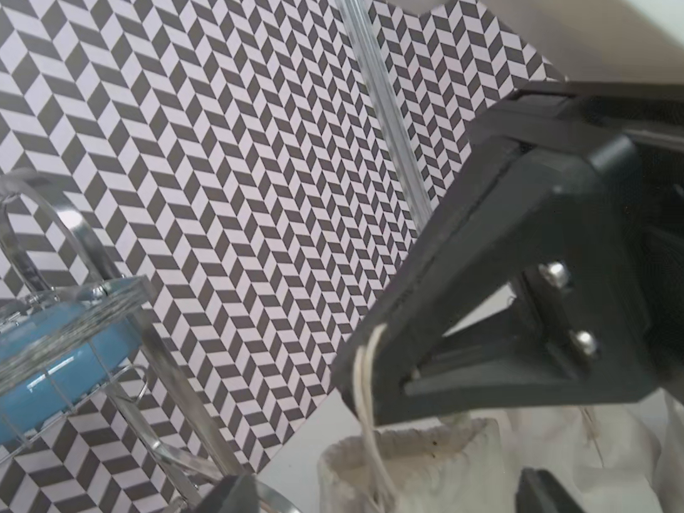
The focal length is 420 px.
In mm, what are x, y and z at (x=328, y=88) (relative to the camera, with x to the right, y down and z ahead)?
(-20, -255, 670)

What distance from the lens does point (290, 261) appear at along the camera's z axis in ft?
2.071

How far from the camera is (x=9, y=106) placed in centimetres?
40.9

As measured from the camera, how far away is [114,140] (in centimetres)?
47.2

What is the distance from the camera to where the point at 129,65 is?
47.6 centimetres

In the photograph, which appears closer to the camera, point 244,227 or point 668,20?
point 668,20

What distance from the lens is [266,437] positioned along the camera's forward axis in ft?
1.990

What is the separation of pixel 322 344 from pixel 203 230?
25.3 centimetres

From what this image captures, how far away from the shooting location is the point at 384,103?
73.2 centimetres

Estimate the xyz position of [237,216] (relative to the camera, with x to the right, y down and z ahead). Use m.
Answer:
(-0.141, -0.051, 0.573)

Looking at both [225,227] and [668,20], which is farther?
[225,227]

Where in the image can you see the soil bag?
(441, 501)

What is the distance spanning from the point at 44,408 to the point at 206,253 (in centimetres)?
29.9

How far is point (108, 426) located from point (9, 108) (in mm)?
331

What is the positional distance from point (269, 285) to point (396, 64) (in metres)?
0.418

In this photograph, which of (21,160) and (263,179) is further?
(263,179)

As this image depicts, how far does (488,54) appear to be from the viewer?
0.630 m

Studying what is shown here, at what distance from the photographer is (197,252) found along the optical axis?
1.765ft
